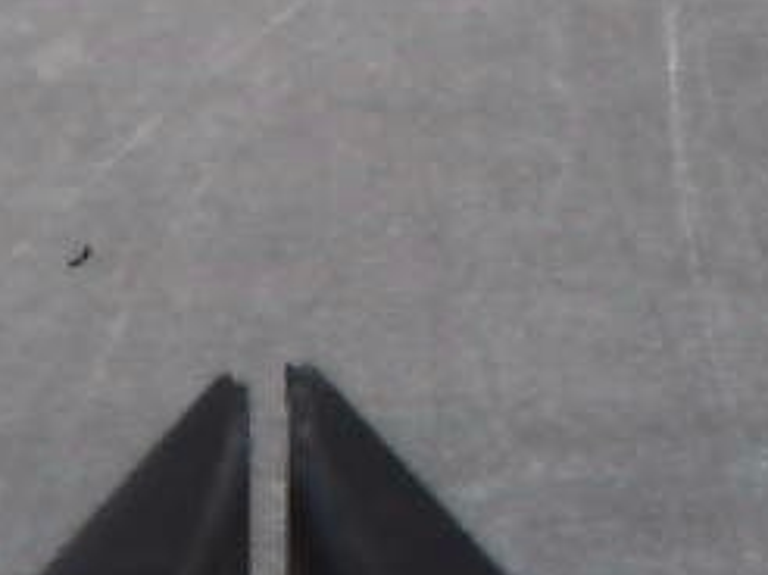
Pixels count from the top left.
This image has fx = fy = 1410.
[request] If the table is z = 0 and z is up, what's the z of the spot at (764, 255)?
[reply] 0 mm
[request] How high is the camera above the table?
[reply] 206 mm
